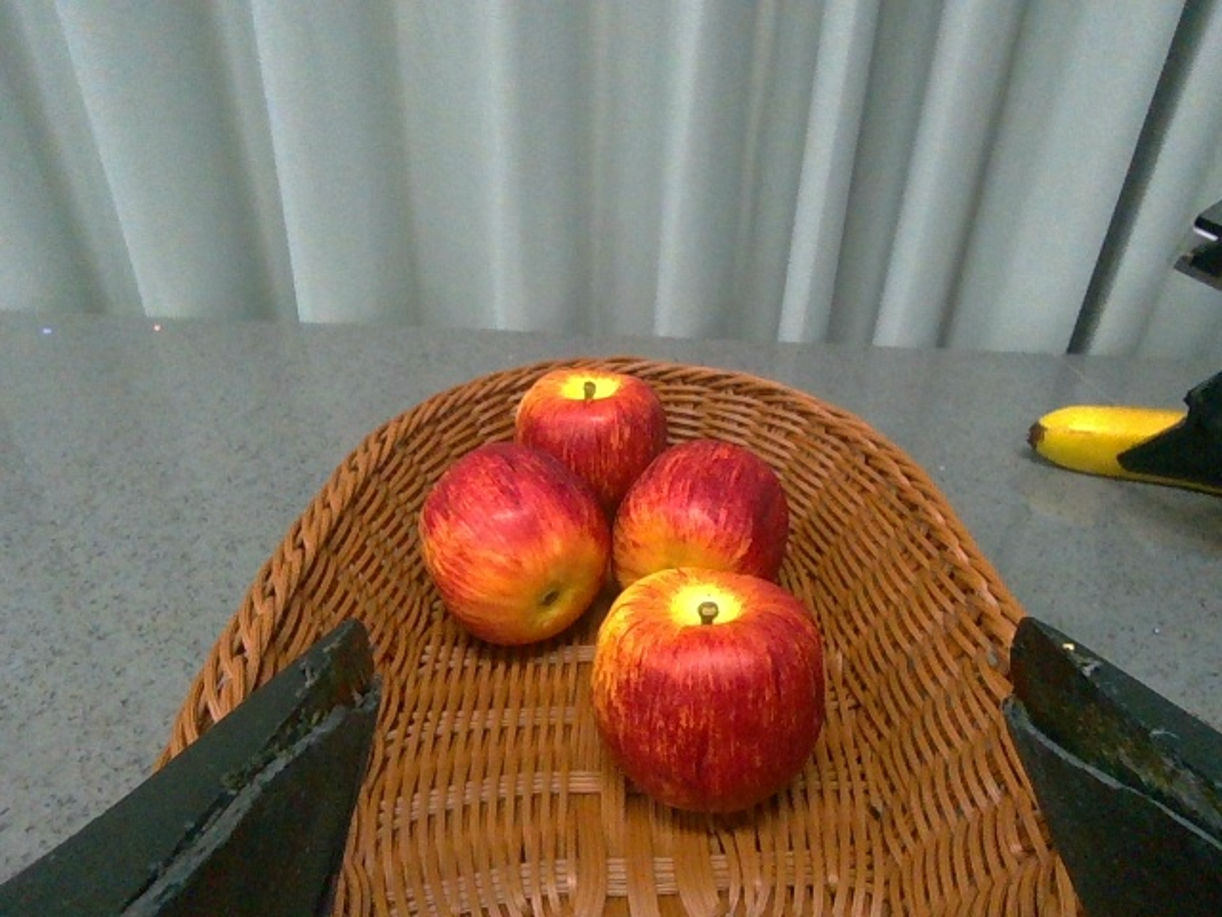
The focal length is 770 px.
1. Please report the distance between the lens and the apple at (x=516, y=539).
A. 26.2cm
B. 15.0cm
A
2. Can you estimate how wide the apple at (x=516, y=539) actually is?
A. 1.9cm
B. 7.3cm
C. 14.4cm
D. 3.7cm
B
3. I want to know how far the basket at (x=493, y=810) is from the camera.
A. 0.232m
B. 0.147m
A
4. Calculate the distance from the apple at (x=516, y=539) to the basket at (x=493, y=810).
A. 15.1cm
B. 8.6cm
B
